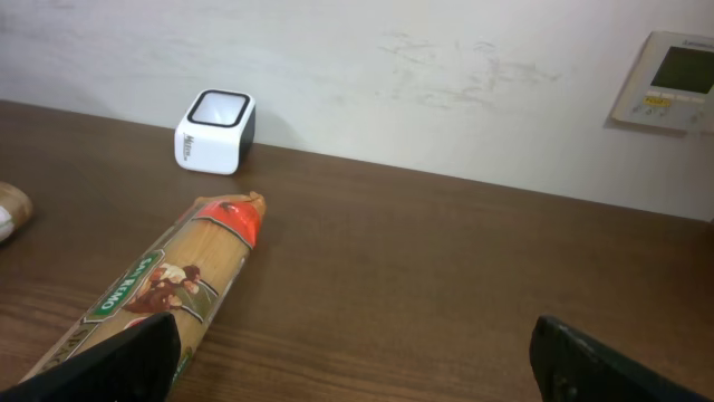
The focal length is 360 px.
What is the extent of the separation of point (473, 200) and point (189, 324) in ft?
1.436

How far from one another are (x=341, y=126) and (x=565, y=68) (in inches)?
13.79

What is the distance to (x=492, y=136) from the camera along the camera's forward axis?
59.2 cm

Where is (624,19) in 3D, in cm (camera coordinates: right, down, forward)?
(37.6, -25.0, 49.8)

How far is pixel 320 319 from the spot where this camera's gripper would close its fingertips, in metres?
0.233

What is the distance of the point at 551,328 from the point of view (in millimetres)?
86

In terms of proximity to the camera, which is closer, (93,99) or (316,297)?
(316,297)

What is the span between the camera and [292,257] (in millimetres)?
383

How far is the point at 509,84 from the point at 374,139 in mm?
225

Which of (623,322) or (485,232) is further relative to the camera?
(485,232)

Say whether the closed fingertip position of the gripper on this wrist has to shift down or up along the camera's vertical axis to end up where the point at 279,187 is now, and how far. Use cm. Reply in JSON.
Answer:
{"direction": "up", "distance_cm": 5.3}

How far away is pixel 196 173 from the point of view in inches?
20.21

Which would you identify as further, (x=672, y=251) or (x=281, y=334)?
(x=672, y=251)

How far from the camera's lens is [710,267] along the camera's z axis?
488 millimetres

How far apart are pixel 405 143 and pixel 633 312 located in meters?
0.379

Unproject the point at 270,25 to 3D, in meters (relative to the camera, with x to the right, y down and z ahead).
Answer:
(-0.126, -0.265, 0.547)

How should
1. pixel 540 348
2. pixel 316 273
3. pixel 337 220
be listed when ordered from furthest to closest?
pixel 337 220 → pixel 316 273 → pixel 540 348

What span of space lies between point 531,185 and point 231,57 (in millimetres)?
545

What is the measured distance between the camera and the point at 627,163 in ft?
1.931

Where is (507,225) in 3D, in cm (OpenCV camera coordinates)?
(21.6, 3.6, 50.8)

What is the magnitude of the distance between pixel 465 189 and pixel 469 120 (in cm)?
11.2

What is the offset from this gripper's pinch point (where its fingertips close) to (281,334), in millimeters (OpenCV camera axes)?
(-59, 75, 201)

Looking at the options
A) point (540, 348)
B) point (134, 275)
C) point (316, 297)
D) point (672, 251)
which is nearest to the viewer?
point (540, 348)

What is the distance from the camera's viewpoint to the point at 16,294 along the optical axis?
294 millimetres

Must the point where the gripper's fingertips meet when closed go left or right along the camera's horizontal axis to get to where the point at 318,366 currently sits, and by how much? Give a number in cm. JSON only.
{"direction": "left", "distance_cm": 2.7}

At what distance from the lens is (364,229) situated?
1.473 ft

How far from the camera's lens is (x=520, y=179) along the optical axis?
62.1cm
